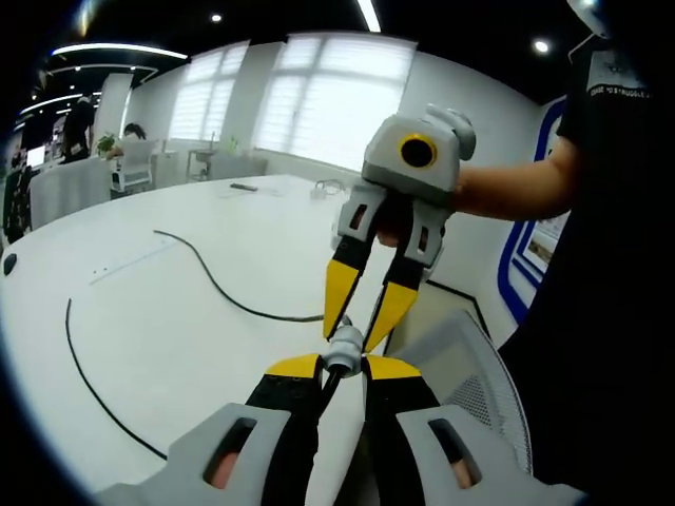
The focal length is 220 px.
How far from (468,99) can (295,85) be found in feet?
6.84

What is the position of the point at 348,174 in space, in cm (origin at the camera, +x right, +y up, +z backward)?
(8.2, 91.2, -241.4)

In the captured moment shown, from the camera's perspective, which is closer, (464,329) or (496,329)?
(464,329)

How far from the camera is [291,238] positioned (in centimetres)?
73.1

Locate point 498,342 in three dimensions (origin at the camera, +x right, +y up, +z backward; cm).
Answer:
(151.4, -83.8, -164.7)

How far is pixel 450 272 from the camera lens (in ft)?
7.88

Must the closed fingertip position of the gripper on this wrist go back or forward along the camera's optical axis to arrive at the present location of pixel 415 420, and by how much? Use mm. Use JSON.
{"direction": "back", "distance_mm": 60}

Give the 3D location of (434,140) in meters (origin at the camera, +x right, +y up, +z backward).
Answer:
(0.065, 0.080, -0.132)

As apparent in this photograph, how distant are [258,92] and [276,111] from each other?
50.1cm

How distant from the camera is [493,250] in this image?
2.14 metres

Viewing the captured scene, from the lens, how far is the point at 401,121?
132 millimetres

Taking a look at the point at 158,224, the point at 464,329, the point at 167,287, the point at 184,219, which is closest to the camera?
the point at 464,329

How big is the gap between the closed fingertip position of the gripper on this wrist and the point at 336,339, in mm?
13

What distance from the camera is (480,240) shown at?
2.16 m

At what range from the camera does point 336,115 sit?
2.25 m

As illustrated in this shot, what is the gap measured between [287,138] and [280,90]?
75.1cm

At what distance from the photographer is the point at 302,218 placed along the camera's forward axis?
37.73 inches

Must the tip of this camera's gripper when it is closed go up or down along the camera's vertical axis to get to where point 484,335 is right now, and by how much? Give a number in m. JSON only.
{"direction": "down", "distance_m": 0.045}

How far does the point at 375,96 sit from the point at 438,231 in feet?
8.53

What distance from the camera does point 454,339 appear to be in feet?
0.90

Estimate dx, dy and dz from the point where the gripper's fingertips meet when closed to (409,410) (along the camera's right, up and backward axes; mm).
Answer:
(21, 4, 53)

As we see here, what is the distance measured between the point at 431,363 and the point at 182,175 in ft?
13.31

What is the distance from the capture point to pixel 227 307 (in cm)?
37.3

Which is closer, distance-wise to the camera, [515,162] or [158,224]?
[158,224]

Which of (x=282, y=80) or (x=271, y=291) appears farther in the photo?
(x=282, y=80)

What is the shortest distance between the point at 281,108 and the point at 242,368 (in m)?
3.02

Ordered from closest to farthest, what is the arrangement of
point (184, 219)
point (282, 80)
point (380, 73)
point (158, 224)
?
point (158, 224) < point (184, 219) < point (380, 73) < point (282, 80)
